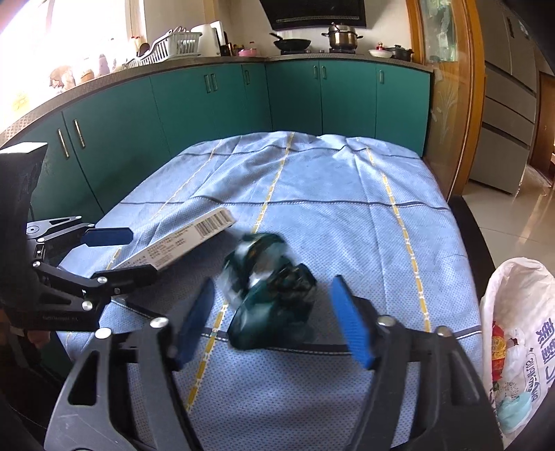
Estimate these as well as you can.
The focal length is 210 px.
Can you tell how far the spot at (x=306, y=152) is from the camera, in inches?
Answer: 14.3
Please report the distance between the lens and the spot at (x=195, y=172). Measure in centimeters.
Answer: 35.8
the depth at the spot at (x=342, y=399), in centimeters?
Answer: 9.0
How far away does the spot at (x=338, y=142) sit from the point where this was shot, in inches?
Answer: 14.8
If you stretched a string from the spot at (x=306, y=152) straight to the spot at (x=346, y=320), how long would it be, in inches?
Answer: 12.9
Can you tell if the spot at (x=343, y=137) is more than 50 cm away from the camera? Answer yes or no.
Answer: no
